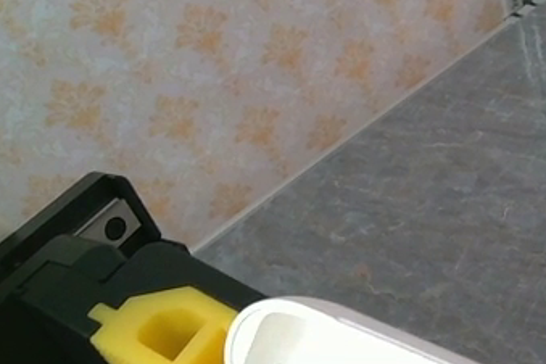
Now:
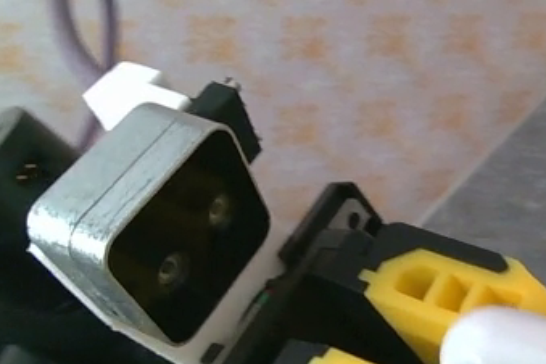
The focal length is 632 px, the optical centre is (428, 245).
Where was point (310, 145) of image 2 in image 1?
[89, 132]
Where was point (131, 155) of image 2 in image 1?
moved
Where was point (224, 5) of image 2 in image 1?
out of view
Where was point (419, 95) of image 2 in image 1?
[228, 101]
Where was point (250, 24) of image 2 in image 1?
out of view
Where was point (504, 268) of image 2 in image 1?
moved
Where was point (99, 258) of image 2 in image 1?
out of view
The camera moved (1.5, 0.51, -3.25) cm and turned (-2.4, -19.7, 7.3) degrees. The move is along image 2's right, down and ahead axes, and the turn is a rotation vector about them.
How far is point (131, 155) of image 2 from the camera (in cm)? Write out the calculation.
Same point in image 1: it moved, so can't triangulate
Depth: about 13.2 cm
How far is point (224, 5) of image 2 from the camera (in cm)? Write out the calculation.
Same point in image 1: out of view, so can't triangulate
Depth: about 62.2 cm
